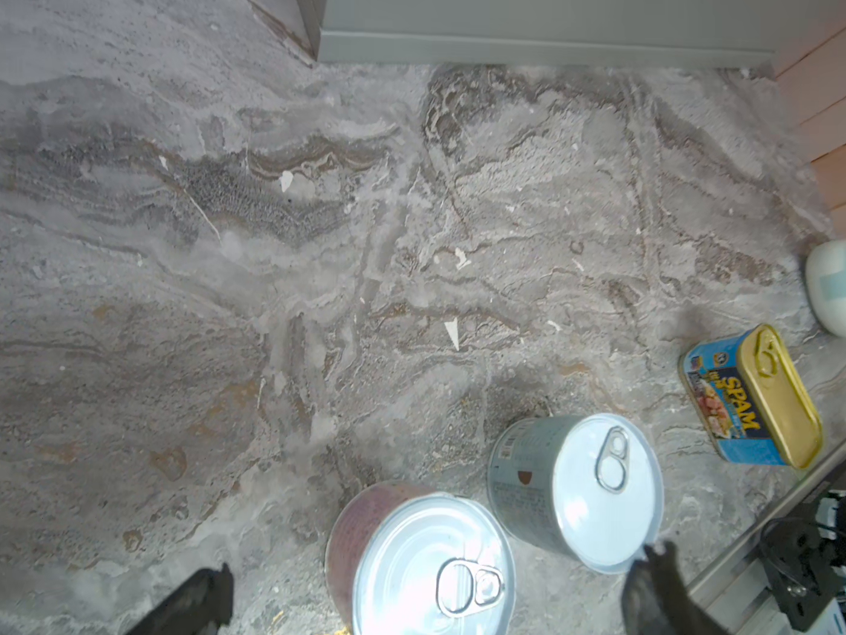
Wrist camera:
### The pull-tab can at 574,472, length end to end, in cm? Format: JSON
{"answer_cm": 9.5}

### What depth does the camera see the pull-tab can at 574,472 at, in cm? Format: JSON
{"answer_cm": 20.7}

